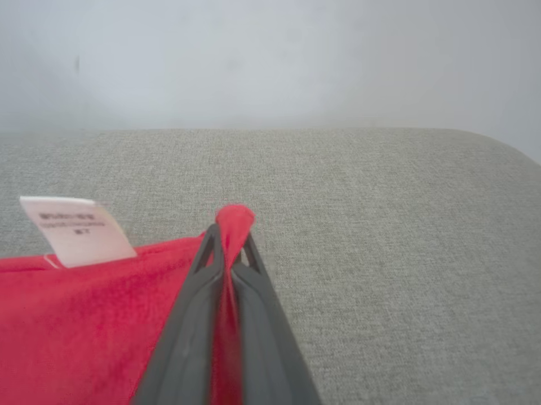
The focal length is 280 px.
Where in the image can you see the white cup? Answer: not in frame
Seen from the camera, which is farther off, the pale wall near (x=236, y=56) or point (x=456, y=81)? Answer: point (x=456, y=81)
